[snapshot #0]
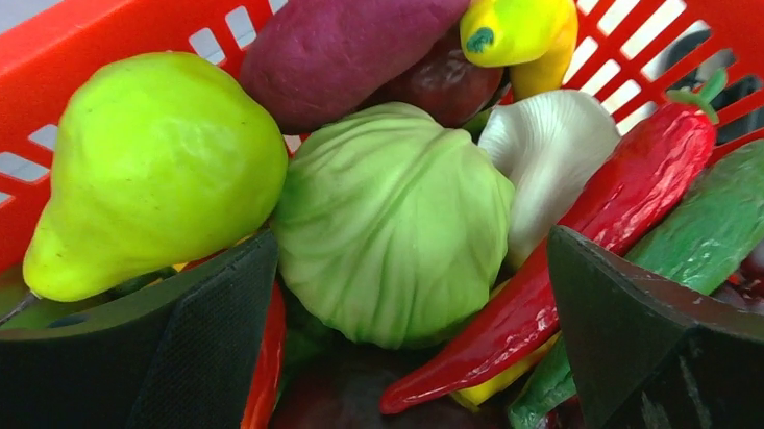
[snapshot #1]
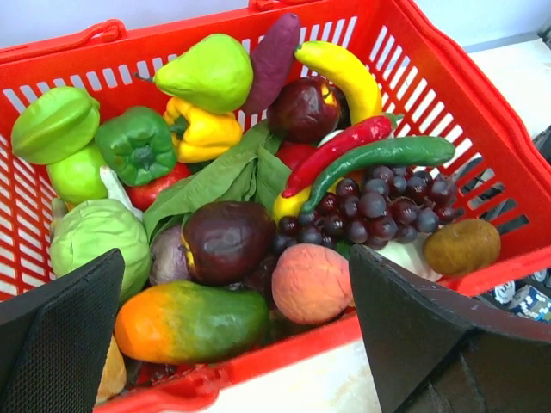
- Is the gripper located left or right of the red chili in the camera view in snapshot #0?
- left
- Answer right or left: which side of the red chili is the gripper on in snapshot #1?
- left
